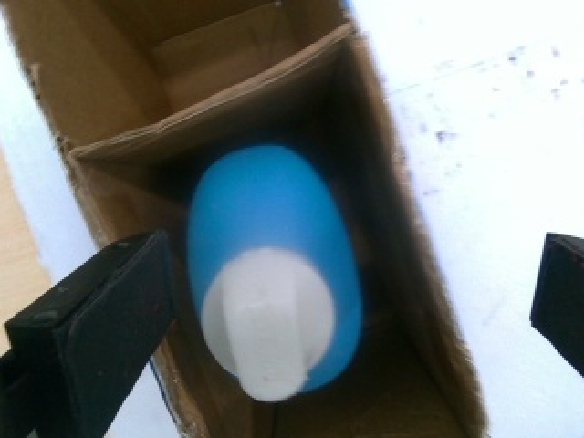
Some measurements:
How far are the bottle seen at (278, 274) and the spot at pixel (563, 229) from each other? Answer: About 28.1 cm.
What's the distance to the spot at pixel (564, 44) from the camera position? Answer: Somewhere near 27.7 cm.
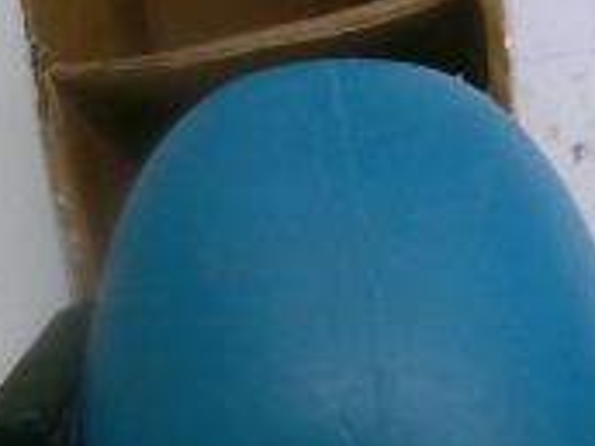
How far are the bottle seen at (364, 368) and the box seen at (70, 143) from each other? Answer: About 12.1 cm.
What's the distance to the bottle seen at (364, 368) from the camera position? Answer: Somewhere near 6.9 cm.
